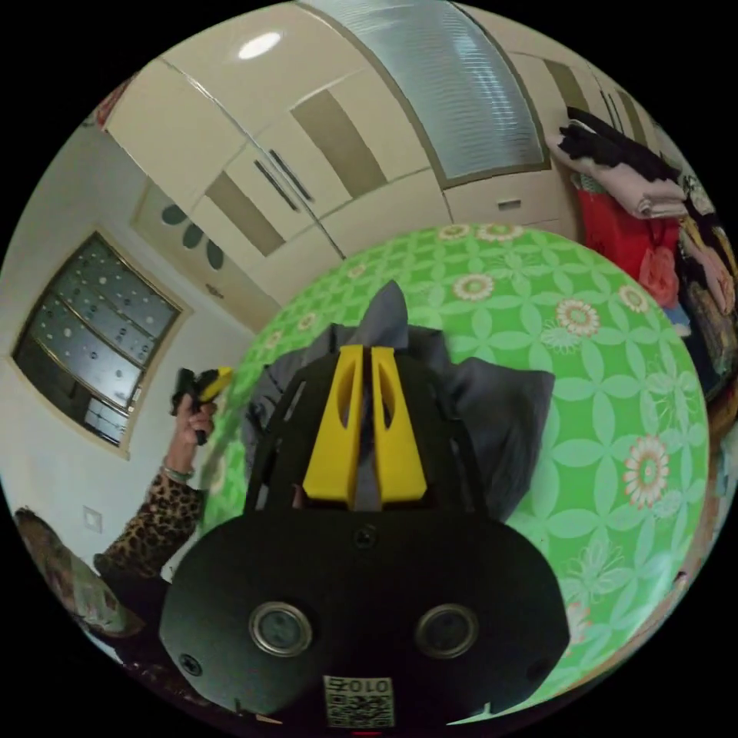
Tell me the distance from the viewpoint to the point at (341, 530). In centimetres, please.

Around 4.6 centimetres.

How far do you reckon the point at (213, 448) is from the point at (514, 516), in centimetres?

About 80.0 centimetres apart.

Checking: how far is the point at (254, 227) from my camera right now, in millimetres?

Maybe 737 millimetres.

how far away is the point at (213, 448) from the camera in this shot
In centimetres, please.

Roughly 58.2 centimetres.

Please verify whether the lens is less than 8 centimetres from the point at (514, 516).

No

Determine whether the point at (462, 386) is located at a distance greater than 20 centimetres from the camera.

Yes

